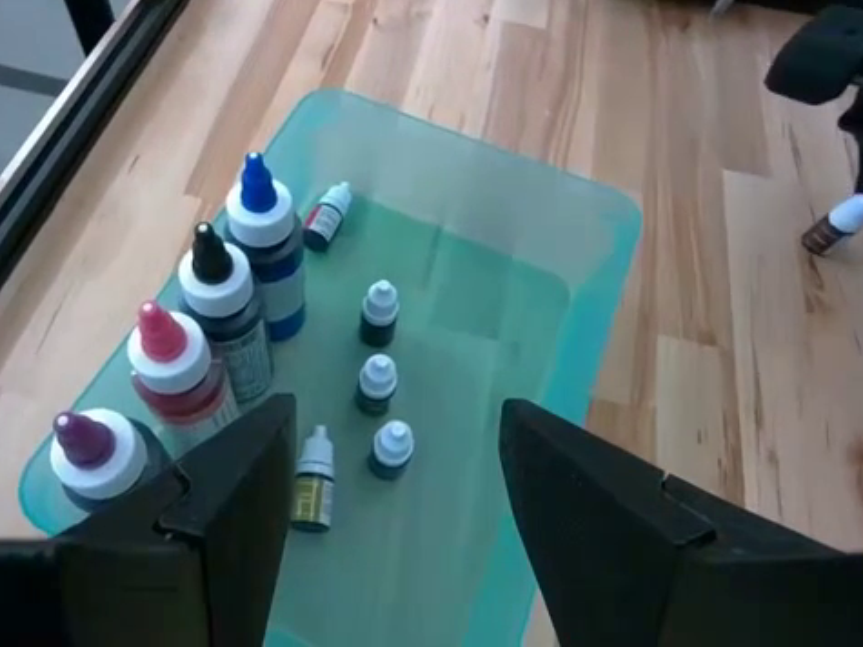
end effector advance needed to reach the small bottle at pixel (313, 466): 5 inches
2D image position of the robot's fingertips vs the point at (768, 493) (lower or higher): higher
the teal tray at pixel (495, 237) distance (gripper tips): 10 inches
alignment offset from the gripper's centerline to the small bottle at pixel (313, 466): left: 1 inch / down: 4 inches
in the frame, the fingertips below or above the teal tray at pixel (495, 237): below
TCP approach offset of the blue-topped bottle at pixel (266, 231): 6 inches
